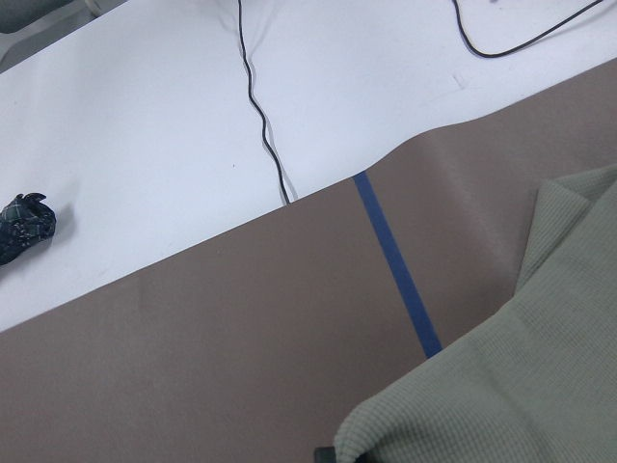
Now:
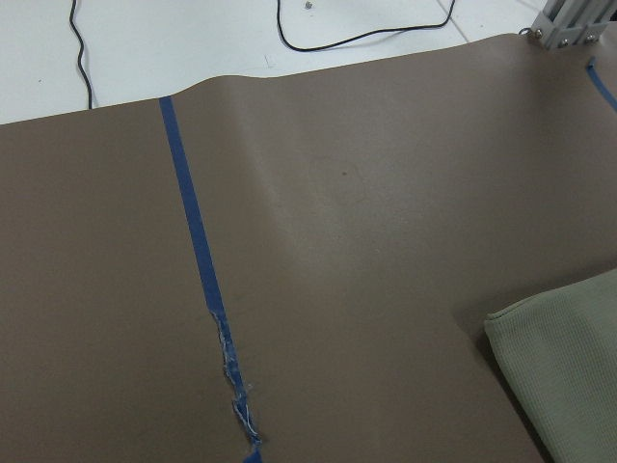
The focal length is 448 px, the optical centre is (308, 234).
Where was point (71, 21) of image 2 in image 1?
[251, 97]
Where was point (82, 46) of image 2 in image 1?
[264, 120]
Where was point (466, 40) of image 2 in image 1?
out of view
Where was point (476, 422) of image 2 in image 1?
out of view
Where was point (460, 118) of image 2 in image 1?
out of view
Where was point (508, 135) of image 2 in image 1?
out of view
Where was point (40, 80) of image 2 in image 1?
[233, 165]
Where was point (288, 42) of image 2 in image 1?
[479, 51]
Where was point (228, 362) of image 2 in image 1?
out of view
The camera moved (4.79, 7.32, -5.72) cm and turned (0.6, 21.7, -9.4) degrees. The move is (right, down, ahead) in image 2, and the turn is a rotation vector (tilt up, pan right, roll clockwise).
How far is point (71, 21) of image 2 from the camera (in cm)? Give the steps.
In image 1: (251, 97)
Lens distortion: small
With the camera's turn undone = (251, 97) rotated by (-0.6, -21.7, 9.4) degrees = (89, 62)
Parallax in y = 62 - 21 = 41 px
Pixels from centre = 62 - 234 = -172 px
Depth = (focal length * move down - pixels from centre * move ahead) / parallax = (448 * 7.32 - (-172) * (-5.72)) / 41 = (3279.36 - 983.84) / 41 = 2295.52 / 41 = 56.0 cm
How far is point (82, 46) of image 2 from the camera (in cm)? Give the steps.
In image 1: (264, 120)
Lens distortion: small
With the camera's turn undone = (264, 120) rotated by (-0.6, -21.7, 9.4) degrees = (100, 92)
Parallax in y = 92 - 46 = 46 px
Pixels from centre = 92 - 234 = -142 px
Depth = (focal length * move down - pixels from centre * move ahead) / parallax = (448 * 7.32 - (-142) * (-5.72)) / 46 = (3279.36 - 812.24) / 46 = 2467.12 / 46 = 53.6 cm
